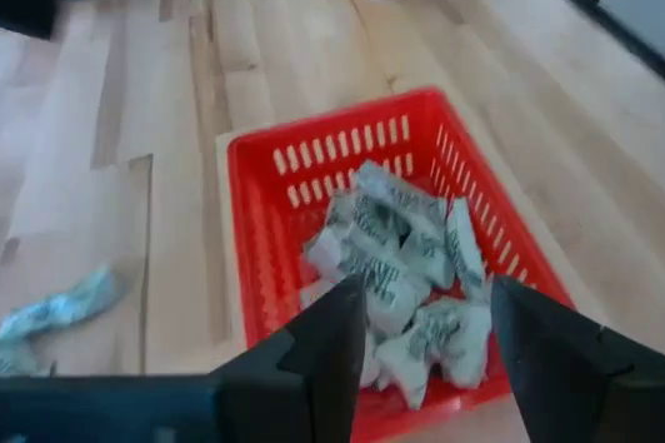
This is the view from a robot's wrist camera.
side-to-side offset of the red tray @ (296,160) from fingertips
A: right by 6.3cm B: left by 6.3cm
B

Teleop check — nudging the hand 20cm forward, would it still be short of the red tray @ (296,160)?
A: No B: Yes
A

Up or down, and how much, to bring the fingers in line with the red tray @ (296,160) in the wrist camera picture?
Up by 1.2cm.

